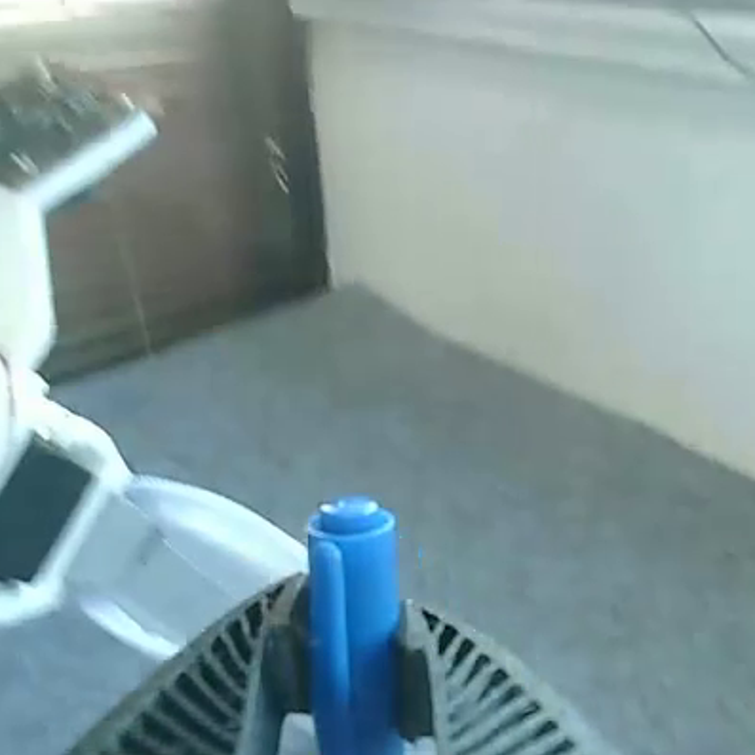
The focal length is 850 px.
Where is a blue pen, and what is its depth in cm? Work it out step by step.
Pixel: (352, 531)
Edges: (310, 701), (398, 699)
Apparent size = √((398 - 310)² + (701 - 699)²) = 88 px
Real size ≈ 1.3 cm
Distance = focal length × real size / apparent size = 850 × 1.3 / 88 = 12.6 cm
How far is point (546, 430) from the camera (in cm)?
61.6
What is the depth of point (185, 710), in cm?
9.8
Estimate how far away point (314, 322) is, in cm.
77.3
